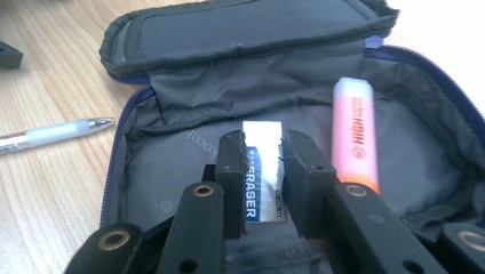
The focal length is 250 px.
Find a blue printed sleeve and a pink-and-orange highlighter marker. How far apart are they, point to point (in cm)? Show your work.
Blue printed sleeve: pixel (261, 166), depth: about 9.6 cm
Pink-and-orange highlighter marker: pixel (355, 137), depth: about 14.8 cm
Gap in the image plane: about 6.1 cm
Depth gap = 14.8 - 9.6 = 5.2 cm
Total distance = sqrt(gap in the image plane^2 + depth gap^2) = sqrt(6.1^2 + 5.2^2) = 8.0 cm
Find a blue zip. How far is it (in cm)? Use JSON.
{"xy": [171, 120], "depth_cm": 17.2}
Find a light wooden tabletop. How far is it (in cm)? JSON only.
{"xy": [46, 193], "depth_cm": 15.4}
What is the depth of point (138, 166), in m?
0.154
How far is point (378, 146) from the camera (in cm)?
16.3
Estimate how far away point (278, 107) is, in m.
0.180
